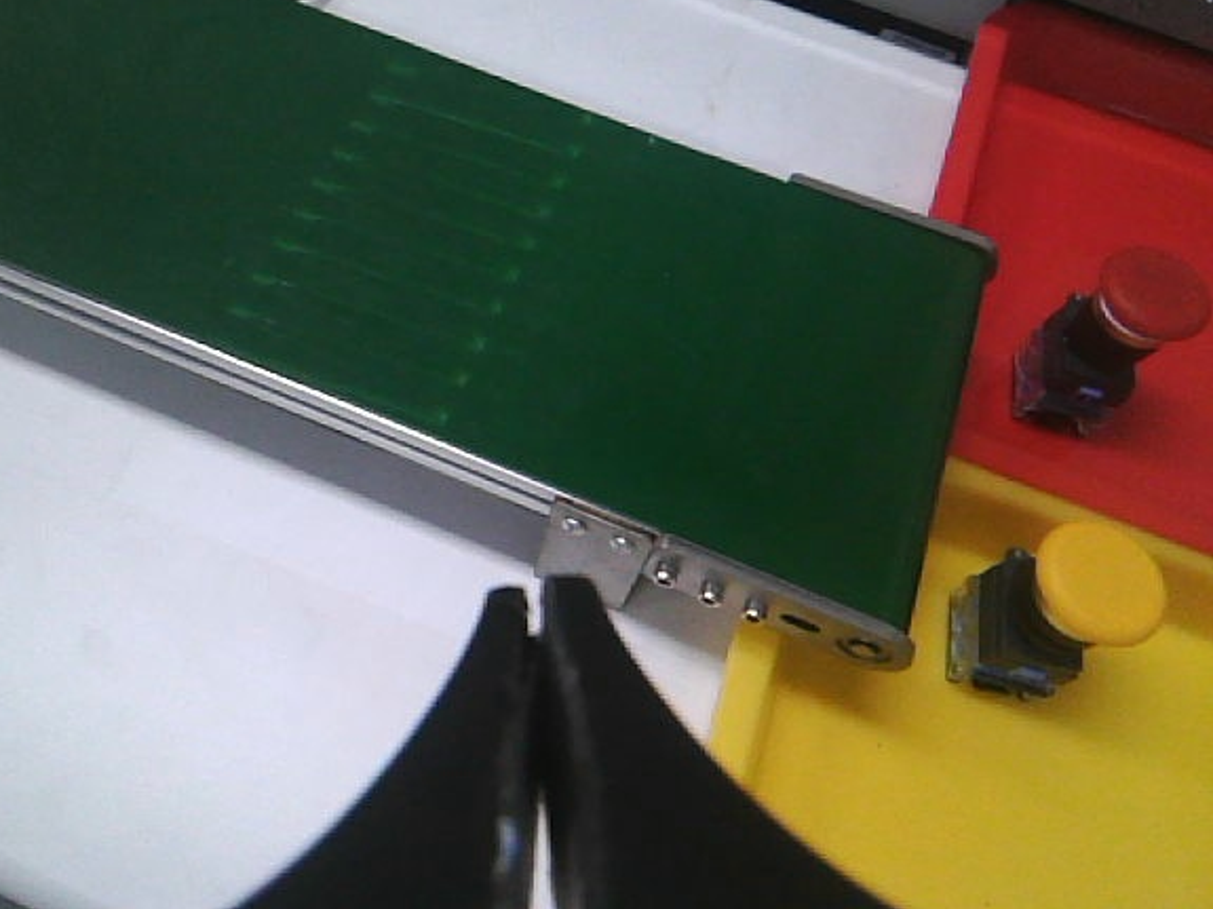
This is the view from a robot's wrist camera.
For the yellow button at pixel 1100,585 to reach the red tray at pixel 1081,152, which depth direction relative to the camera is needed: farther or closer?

Farther.

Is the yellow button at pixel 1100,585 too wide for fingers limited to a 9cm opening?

No.

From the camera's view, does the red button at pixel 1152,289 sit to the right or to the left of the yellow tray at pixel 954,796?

Right.

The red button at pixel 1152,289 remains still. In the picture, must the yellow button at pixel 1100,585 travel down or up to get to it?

Up.

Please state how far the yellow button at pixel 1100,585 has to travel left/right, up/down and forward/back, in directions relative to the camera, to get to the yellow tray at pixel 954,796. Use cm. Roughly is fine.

3cm left, 8cm down, 4cm forward.

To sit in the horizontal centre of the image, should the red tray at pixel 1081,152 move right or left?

Left.

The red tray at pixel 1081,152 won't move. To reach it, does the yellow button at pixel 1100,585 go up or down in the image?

Up.

